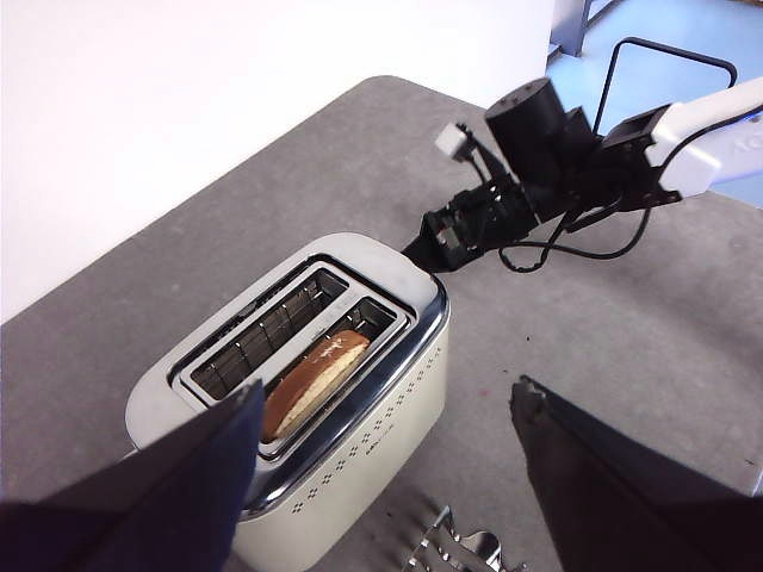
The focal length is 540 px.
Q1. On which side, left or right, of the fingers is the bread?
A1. left

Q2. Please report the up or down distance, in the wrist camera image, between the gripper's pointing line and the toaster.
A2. 0.180 meters down

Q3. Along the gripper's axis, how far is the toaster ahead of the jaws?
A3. 0.188 meters

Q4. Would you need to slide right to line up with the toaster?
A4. nope

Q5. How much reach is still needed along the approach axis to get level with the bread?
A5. 0.226 meters

